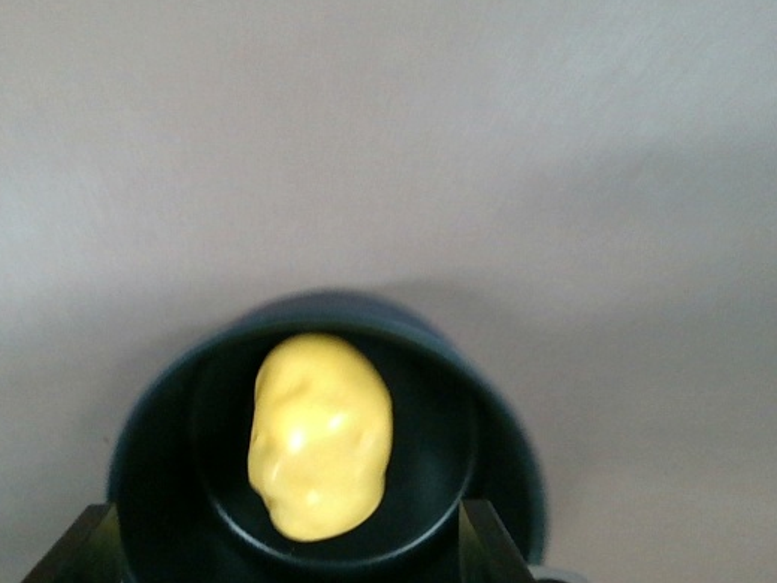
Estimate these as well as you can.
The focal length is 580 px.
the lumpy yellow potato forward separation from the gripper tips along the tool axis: 7 centimeters.
